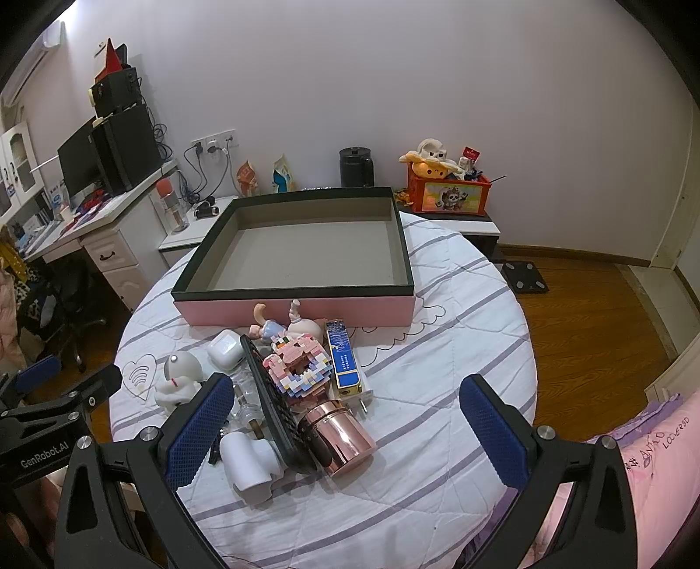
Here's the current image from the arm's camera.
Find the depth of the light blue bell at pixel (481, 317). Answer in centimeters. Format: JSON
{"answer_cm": null}
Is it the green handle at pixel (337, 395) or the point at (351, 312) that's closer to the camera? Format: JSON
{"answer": null}
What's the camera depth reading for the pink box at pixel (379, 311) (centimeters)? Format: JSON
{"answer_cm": 27.7}
